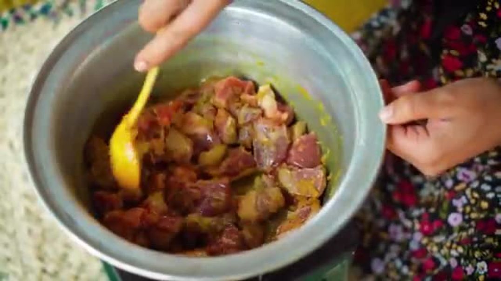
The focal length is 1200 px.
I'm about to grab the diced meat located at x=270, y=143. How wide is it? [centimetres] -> 3.2 cm, roughly.
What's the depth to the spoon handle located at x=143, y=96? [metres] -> The spoon handle located at x=143, y=96 sits about 1.039 m away.
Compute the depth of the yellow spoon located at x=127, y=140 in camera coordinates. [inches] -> Maybe 40.8 in.
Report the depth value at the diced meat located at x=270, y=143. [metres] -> Estimated at 1.081 m.
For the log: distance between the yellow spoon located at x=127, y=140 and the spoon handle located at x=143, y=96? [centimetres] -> I get 4.1 cm.
